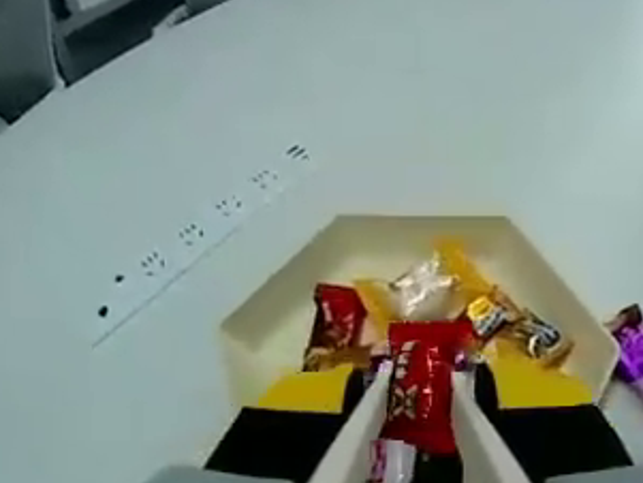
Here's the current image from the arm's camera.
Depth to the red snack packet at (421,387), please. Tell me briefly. About 12.8 cm from the camera.
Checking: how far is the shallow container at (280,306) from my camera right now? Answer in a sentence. That's 28.7 cm.
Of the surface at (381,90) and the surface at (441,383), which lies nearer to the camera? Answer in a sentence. The surface at (441,383) is nearer.
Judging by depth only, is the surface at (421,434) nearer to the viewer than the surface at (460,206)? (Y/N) Y
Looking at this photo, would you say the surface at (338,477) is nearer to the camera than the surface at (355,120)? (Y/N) Y
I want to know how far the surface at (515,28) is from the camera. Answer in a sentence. The depth is 51.6 cm.
